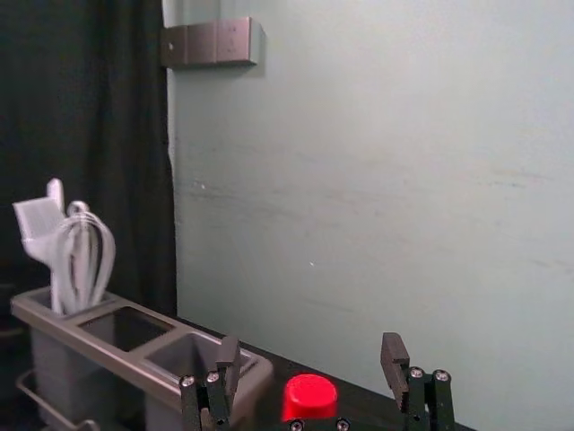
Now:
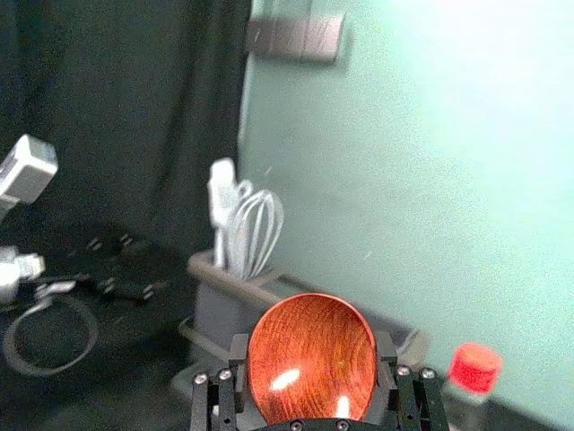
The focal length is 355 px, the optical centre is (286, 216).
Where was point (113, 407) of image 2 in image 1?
out of view
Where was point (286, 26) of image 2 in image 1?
[197, 32]
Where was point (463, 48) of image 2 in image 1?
[373, 30]
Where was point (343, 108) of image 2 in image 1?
[265, 109]
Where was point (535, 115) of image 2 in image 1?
[455, 91]
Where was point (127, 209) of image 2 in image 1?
hidden
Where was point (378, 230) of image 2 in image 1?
[319, 234]
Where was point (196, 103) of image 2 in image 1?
[115, 124]
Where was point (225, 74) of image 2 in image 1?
[143, 90]
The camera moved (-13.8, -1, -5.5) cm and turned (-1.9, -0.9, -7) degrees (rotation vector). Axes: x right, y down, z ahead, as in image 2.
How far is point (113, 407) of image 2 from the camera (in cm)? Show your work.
Match in image 1: out of view, so can't triangulate
Estimated depth: about 36.2 cm
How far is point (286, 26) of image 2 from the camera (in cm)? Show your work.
Match in image 1: (197, 32)
Lens distortion: small
With the camera's turn undone = (197, 32) rotated by (1.9, 0.9, 7) degrees = (225, 8)
Disparity in x = 225 - 286 = -61 px
Pixels from centre = 225 - 286 = -61 px
Depth = (focal length * move right - pixels from centre * move ahead) / disparity = (355 * (-13.8) - (-61) * (-5.5)) / (-61) = (-4899 - 335.5) / (-61) = -5234.5 / (-61) = 85.8 cm
